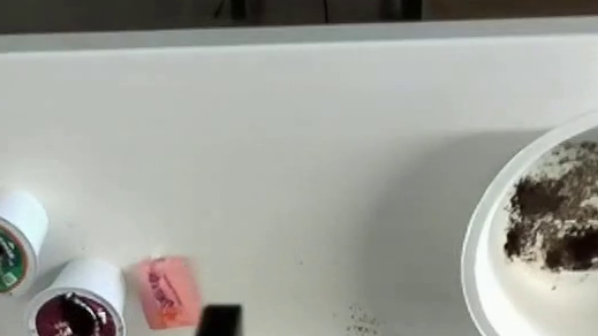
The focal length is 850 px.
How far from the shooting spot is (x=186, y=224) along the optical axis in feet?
1.49

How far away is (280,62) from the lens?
1.383 feet

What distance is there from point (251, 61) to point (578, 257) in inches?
8.09

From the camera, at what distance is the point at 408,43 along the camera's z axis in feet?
1.37

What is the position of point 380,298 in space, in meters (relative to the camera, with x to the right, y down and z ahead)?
(0.046, 0.074, 0.471)

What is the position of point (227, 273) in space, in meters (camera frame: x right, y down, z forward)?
(-0.040, 0.059, 0.466)

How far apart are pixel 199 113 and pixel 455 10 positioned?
179mm

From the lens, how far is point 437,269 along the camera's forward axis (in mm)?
463

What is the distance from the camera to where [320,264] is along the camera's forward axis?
463 mm

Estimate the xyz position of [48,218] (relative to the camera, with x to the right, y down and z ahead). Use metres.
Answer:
(-0.134, 0.027, 0.455)

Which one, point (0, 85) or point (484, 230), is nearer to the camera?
point (484, 230)

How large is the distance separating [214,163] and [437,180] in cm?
11.6

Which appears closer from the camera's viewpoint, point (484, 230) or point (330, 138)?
point (484, 230)

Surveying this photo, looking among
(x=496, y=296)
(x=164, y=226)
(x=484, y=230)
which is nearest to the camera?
(x=484, y=230)

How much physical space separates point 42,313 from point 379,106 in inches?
7.89

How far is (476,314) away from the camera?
41.2cm

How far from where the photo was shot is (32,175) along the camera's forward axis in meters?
0.45

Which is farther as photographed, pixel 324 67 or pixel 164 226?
pixel 164 226

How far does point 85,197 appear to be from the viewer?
1.475 ft

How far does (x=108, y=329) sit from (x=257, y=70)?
15.1cm

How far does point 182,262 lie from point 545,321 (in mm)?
200

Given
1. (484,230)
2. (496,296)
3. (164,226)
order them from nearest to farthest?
(484,230) → (496,296) → (164,226)

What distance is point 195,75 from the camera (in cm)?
42.4
